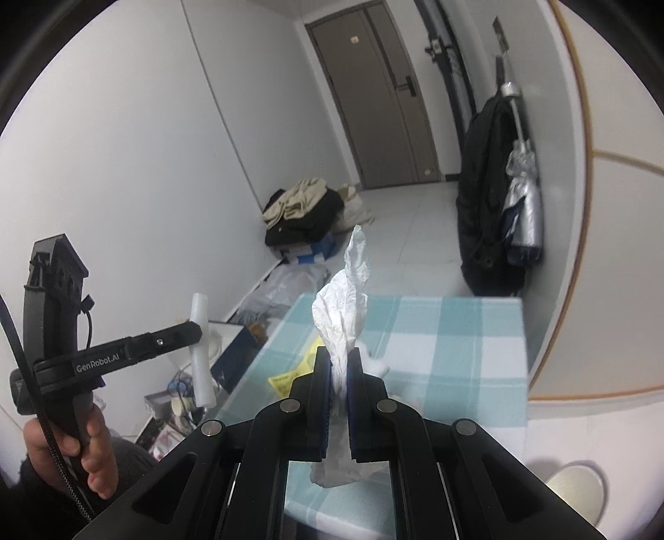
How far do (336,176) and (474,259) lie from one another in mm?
2048

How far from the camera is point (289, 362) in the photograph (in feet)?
1.349

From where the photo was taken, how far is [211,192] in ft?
3.675

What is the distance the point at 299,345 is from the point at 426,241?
3.823ft

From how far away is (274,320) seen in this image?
121.8 cm

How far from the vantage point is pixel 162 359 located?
2.979ft

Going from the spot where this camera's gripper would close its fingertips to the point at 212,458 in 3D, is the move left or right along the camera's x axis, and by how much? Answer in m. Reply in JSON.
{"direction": "left", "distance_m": 0.035}

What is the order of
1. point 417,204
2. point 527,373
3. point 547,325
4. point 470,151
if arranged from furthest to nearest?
point 417,204 > point 470,151 > point 547,325 > point 527,373

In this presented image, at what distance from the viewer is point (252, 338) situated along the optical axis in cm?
94.1

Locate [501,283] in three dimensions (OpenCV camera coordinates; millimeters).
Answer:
(350, -10, 466)

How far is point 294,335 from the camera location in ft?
1.504

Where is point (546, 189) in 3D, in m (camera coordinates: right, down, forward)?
(0.342, -0.161, 0.291)

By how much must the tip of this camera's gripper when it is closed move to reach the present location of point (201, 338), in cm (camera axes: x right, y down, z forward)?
(-11.0, 0.4, 5.0)

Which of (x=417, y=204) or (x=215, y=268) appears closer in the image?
(x=215, y=268)

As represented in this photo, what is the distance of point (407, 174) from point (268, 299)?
1.919 metres

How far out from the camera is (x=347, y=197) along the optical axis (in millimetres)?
1686

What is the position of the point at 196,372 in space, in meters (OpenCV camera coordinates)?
(-0.106, 0.064, 0.163)

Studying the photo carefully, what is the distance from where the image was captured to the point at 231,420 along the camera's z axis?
341 mm

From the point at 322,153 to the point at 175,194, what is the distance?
145.0cm

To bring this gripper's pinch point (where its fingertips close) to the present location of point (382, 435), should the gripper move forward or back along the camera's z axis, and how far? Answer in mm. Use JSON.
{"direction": "back", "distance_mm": 61}

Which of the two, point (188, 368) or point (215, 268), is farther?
point (215, 268)

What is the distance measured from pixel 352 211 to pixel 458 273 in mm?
848

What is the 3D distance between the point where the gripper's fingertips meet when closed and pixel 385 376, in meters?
0.233

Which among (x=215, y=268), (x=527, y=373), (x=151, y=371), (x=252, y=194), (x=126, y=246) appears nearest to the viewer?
(x=527, y=373)

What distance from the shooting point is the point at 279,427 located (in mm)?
66

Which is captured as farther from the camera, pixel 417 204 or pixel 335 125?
pixel 335 125

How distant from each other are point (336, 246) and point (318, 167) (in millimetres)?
830
